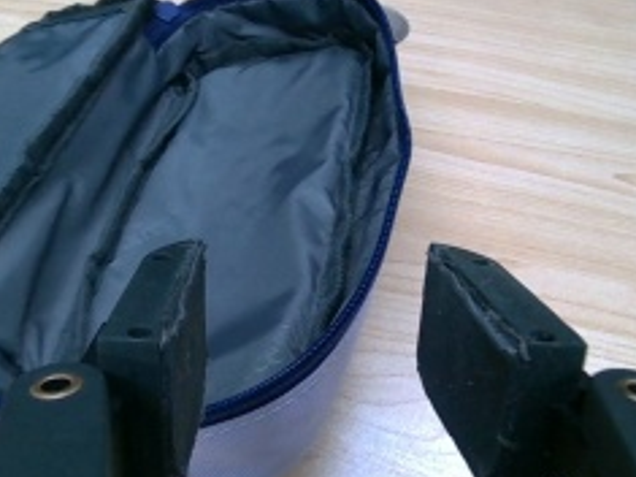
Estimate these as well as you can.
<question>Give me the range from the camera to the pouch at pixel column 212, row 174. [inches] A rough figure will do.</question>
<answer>~10 inches</answer>
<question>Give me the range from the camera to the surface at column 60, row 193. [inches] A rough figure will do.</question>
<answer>~8 inches</answer>
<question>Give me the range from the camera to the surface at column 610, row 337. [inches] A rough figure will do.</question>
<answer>~8 inches</answer>
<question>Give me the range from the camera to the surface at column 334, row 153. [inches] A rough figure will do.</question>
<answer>~9 inches</answer>
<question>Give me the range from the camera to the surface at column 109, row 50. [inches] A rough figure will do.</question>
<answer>~10 inches</answer>
